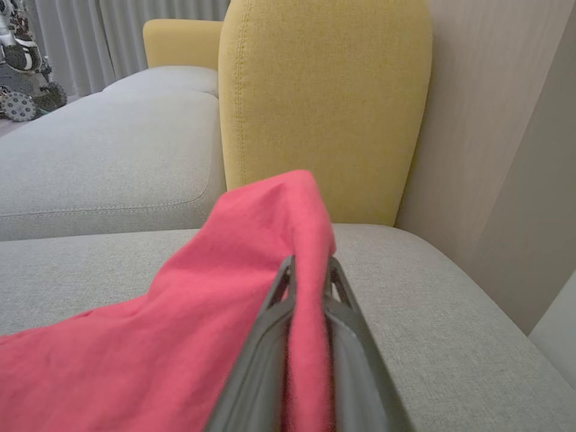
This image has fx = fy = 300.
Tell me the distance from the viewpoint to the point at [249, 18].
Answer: 38.5 cm.
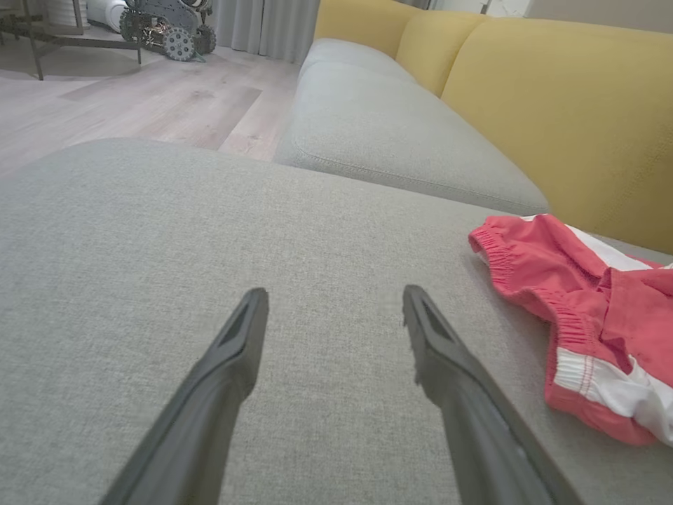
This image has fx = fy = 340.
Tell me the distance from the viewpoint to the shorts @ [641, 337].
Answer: 24.2 cm.
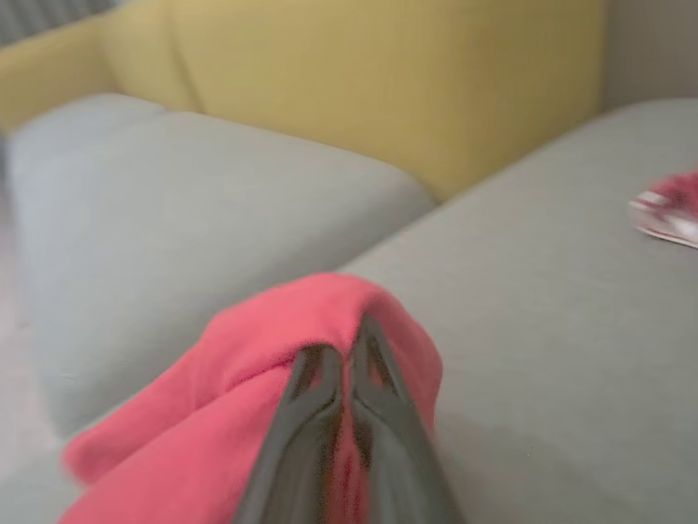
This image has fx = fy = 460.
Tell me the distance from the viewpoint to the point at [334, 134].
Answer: 88.6 cm.
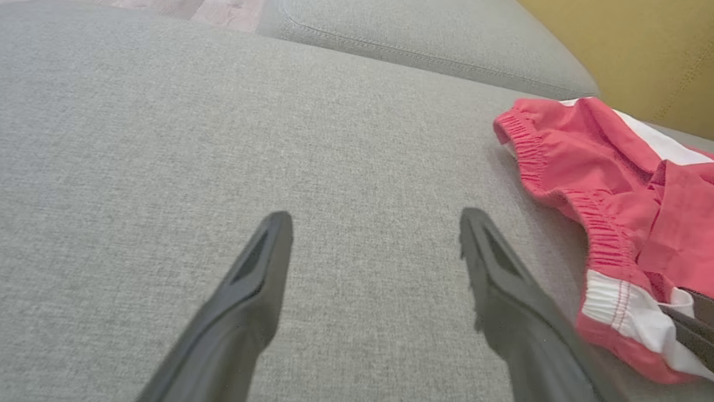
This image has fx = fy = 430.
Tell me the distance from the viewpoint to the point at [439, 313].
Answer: 20.5 cm.
